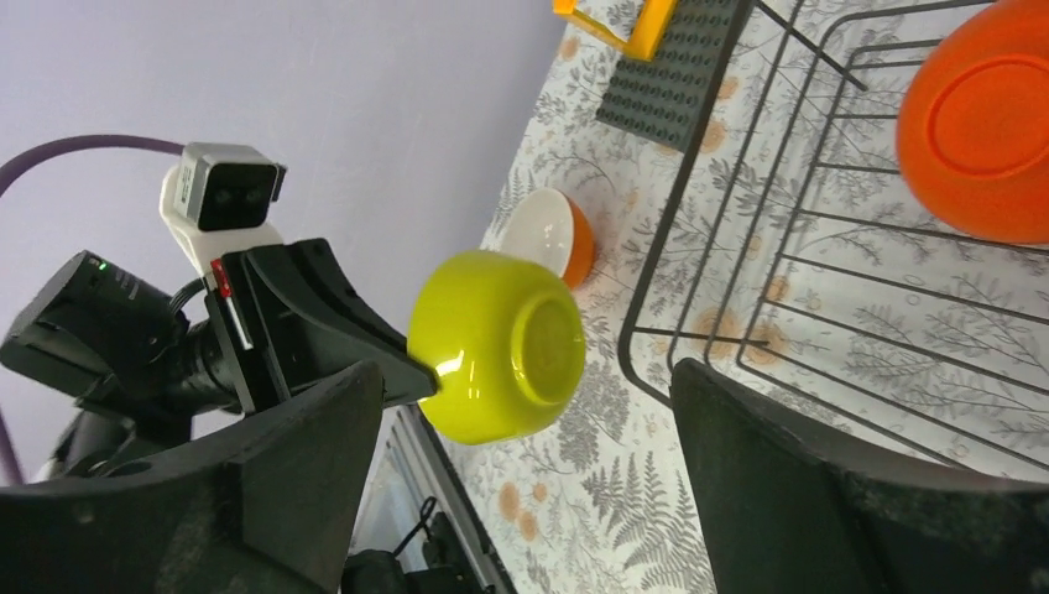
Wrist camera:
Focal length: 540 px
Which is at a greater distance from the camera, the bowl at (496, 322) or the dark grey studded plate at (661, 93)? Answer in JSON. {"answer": "dark grey studded plate"}
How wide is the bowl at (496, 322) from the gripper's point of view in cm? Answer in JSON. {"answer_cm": 8.9}
